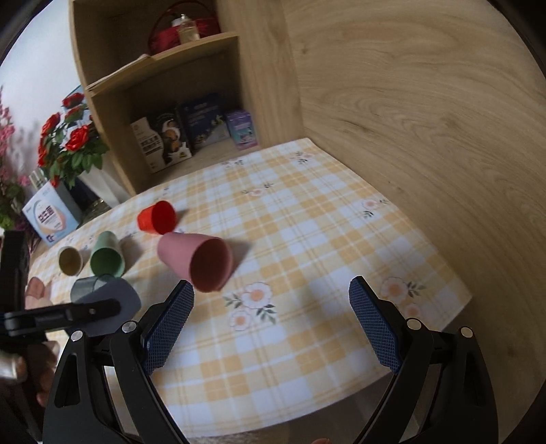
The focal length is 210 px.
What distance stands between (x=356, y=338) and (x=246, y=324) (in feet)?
0.410

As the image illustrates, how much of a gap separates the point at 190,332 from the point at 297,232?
20.8cm

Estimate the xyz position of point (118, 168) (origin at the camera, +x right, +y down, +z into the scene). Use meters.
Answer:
(-0.421, -0.164, 0.464)

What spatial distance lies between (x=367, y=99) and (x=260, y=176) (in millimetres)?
276

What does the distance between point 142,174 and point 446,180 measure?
2.582 ft

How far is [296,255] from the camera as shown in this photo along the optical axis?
287 mm

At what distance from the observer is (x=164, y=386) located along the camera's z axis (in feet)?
0.564

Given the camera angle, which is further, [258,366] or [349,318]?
[349,318]

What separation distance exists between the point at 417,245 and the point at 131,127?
0.854 meters

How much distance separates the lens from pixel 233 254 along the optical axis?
30.8 centimetres

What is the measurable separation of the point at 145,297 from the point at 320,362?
0.859 ft

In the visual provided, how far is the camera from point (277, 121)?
0.536 meters

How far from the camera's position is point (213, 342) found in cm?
21.3

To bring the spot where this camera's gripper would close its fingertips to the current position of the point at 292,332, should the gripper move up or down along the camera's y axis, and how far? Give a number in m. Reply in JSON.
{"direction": "down", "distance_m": 0.078}

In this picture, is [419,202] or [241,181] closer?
[419,202]

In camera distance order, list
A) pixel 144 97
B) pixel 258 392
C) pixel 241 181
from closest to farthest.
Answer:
1. pixel 258 392
2. pixel 241 181
3. pixel 144 97

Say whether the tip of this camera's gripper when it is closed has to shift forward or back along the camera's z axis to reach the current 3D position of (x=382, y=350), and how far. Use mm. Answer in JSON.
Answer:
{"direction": "back", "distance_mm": 61}

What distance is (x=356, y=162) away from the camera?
0.392m

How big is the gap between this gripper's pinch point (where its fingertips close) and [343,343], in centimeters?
12.8

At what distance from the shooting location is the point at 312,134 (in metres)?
0.538

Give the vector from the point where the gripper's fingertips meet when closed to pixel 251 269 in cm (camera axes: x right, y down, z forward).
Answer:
(-2.6, 2.2, 15.3)

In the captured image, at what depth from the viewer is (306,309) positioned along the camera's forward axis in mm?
227

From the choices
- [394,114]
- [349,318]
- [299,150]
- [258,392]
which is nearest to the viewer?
[258,392]

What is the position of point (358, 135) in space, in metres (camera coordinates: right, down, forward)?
(0.168, -0.172, 0.345)

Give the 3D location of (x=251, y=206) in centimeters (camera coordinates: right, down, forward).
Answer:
(-3.3, -3.7, 38.6)

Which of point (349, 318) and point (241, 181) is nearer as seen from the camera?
point (349, 318)

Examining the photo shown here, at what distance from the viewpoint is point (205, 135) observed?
2.458ft
